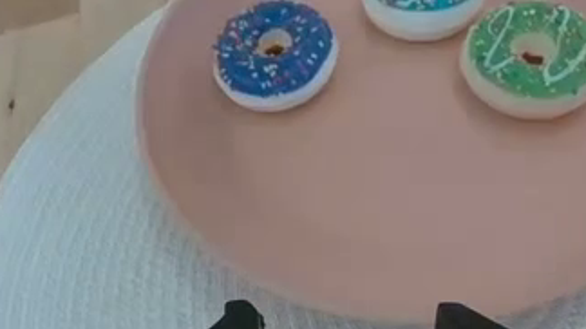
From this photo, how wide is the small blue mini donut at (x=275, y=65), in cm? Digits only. 4.7
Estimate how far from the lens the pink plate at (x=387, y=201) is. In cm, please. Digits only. 20.4
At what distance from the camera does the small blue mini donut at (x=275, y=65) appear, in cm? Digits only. 22.1
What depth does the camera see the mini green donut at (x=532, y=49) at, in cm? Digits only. 21.0
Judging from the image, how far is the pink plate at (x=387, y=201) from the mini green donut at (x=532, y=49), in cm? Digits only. 7.7
